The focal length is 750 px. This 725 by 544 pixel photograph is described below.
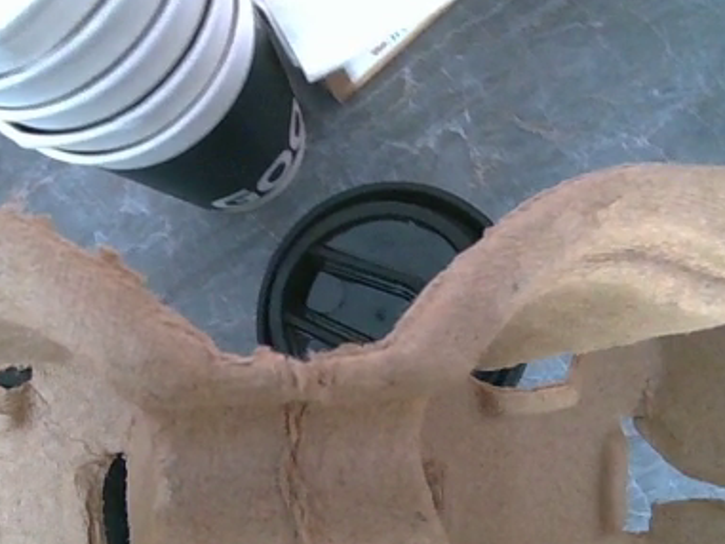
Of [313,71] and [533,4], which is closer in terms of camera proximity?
[313,71]

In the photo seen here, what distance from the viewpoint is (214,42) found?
0.21m

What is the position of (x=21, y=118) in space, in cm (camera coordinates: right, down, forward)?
(-8.9, -4.0, 19.0)

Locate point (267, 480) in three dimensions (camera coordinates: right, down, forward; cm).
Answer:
(-0.9, 2.0, 7.1)

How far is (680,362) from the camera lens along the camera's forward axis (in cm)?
11.3

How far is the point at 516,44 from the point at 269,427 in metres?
0.27

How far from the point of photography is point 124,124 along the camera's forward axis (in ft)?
0.66

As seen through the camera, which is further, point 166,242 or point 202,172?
point 166,242

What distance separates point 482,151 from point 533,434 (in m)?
0.21

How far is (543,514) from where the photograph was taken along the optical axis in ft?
0.35

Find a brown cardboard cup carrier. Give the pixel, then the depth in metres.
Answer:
(292,505), 0.071 metres

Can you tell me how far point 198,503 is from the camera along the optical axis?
0.07 meters

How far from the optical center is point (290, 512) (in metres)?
0.07

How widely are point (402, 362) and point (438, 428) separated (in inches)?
1.12

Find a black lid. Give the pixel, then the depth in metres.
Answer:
[379,267], 0.233 metres

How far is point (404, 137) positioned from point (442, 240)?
9.7 cm

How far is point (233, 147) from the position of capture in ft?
0.83

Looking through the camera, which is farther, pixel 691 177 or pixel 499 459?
pixel 499 459

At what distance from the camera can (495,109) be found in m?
0.31
